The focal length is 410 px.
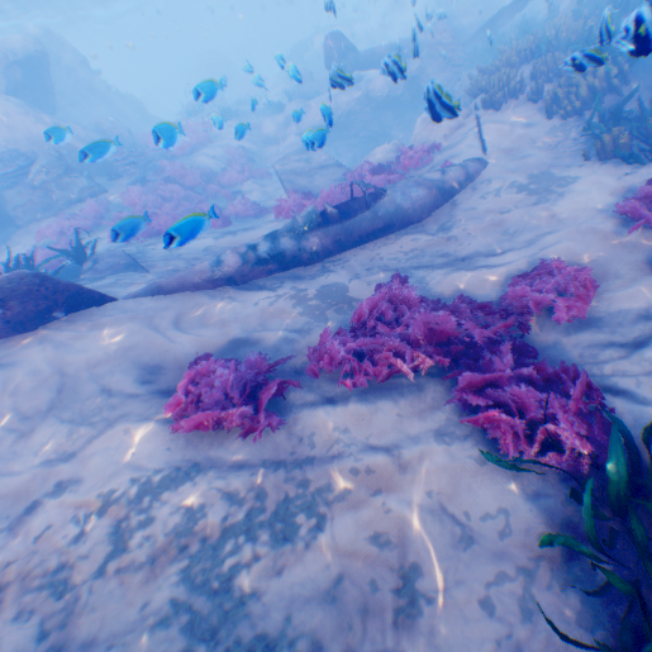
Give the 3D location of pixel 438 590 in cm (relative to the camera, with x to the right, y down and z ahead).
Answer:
(97, 223, 354)

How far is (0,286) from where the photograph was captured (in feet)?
21.3

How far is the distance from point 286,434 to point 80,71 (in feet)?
108

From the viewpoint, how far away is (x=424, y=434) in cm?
462

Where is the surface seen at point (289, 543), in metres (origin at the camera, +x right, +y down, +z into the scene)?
(-0.33, 2.07, 4.09)

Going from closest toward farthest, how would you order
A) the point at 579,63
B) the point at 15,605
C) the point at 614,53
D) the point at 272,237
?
1. the point at 15,605
2. the point at 579,63
3. the point at 272,237
4. the point at 614,53

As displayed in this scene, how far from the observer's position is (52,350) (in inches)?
257

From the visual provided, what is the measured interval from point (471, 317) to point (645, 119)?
6.07 meters

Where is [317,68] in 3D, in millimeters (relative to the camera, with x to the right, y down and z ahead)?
(-698, -21357, 32217)

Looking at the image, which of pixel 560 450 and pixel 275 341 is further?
pixel 275 341

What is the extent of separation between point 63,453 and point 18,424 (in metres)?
1.00

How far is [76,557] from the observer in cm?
435

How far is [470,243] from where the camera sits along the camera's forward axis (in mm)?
7459

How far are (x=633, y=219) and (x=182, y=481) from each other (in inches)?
284

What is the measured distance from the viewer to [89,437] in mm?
5351

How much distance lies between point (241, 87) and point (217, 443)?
41.2 metres

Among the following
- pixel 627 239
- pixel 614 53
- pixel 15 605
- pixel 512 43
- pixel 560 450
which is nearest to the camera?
pixel 560 450

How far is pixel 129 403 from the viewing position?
559 cm

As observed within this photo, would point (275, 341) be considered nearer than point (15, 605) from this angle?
No

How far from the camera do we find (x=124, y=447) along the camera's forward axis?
16.8 feet

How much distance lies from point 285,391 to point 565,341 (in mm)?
3666

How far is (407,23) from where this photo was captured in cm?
4163

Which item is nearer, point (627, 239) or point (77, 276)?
point (627, 239)
